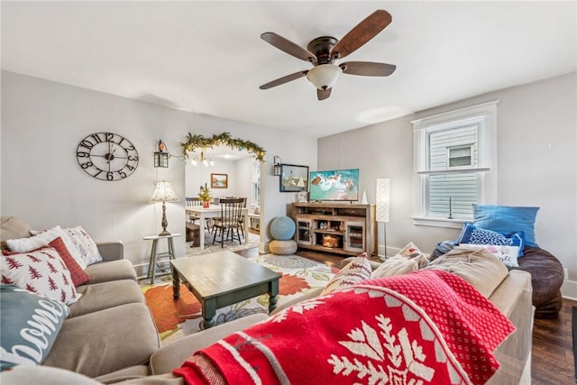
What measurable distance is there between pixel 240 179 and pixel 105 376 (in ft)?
25.4

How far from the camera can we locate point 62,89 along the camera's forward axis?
2689mm

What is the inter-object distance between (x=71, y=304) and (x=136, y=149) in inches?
88.3

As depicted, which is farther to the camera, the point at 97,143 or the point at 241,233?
the point at 241,233

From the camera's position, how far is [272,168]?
181 inches

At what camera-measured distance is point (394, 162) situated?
400 cm

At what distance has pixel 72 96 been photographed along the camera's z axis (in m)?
2.74

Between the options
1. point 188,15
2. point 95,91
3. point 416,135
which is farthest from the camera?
point 416,135

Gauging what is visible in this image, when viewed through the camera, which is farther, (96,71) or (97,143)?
(97,143)

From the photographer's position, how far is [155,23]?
1753 mm

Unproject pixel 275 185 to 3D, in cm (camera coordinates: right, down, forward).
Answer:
(-26, -14, 466)

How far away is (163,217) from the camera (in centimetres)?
321

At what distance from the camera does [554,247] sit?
257 centimetres

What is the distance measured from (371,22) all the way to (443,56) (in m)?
1.24

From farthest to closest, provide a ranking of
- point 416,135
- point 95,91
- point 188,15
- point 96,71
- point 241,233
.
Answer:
point 241,233 > point 416,135 > point 95,91 > point 96,71 > point 188,15

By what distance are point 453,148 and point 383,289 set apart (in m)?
3.62

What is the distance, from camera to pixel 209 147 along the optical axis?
3.78 m

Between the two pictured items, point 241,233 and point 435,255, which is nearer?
point 435,255

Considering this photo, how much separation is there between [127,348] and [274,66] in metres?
2.43

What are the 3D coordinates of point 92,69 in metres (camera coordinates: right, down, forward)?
(-2.01, -1.25, 2.38)

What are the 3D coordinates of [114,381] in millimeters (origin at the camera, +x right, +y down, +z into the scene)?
(-629, 682, 839)

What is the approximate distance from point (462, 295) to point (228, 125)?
387 cm

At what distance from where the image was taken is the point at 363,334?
1.72ft
